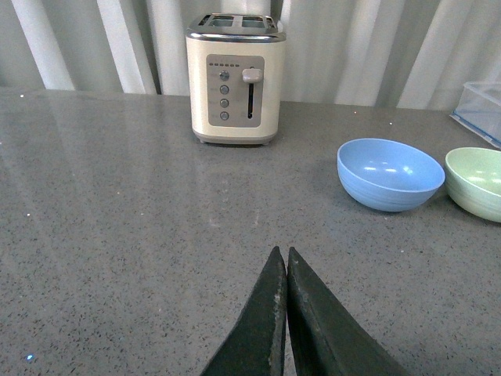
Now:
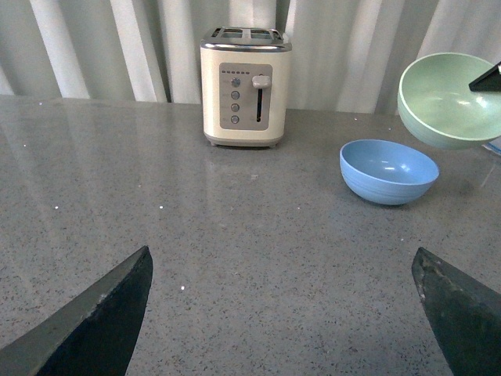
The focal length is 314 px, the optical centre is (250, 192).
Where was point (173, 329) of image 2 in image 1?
[146, 361]
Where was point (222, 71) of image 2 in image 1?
[210, 64]
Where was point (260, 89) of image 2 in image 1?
[251, 83]
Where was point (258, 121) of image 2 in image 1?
[250, 117]
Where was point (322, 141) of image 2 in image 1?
[319, 137]
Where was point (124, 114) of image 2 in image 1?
[110, 107]
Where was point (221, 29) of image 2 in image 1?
[210, 16]
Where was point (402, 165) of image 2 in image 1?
[404, 167]
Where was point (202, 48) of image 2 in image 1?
[188, 38]
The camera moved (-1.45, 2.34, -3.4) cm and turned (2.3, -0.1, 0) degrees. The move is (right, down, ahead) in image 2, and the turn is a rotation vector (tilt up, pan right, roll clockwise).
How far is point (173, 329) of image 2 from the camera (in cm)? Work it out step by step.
In image 1: (146, 361)
Lens distortion: small
Without the rotation = (146, 361) rotated by (-2.3, 0.1, 0) degrees = (144, 378)
Parallax in y = 378 - 329 = 49 px
Pixels from centre = 378 - 192 = 186 px
Depth = (focal length * move down - pixels from centre * move ahead) / parallax = (314 * 2.34 - 186 * (-3.4)) / 49 = (734.76 - (-632.4)) / 49 = 1367.16 / 49 = 27.9 cm
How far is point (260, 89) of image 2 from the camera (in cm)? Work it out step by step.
In image 1: (251, 83)
Lens distortion: small
Without the rotation = (251, 83) rotated by (-2.3, 0.1, 0) degrees = (252, 97)
Parallax in x = 252 - 260 = -8 px, too small to triangulate
Estimated depth ~ 52.2 cm
